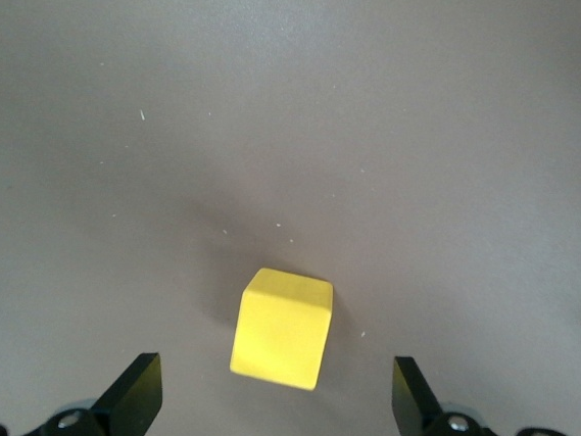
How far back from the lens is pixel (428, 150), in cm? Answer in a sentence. Pixel (428, 150) is at a depth of 23.4cm.
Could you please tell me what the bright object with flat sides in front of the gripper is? It looks like a plain yellow block.
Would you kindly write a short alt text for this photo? A view from a robot gripper, with its two dark fingers open near a single item on a plain grey surface.
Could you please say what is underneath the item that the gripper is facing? A smooth grey surface with a few small specks on it is underneath the item.
